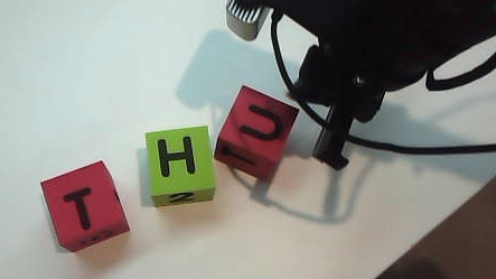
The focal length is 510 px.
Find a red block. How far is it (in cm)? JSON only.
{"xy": [87, 216], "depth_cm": 38.2}
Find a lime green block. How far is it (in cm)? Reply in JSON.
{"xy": [181, 175], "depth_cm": 39.3}
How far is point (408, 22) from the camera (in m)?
0.276
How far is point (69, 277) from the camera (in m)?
0.416
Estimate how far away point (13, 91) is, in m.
0.465
